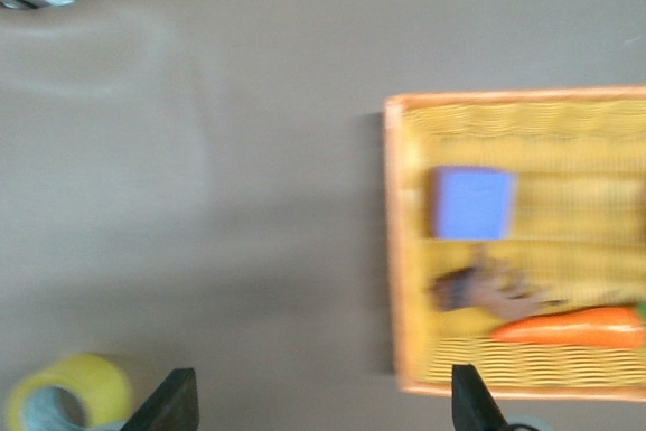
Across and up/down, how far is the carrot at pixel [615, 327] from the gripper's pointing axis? right: 0.269 m, down: 0.081 m
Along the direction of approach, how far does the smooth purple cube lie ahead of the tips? ~0.233 m
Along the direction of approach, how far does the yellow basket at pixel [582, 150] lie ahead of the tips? ~0.286 m
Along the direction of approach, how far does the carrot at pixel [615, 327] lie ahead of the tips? ~0.249 m
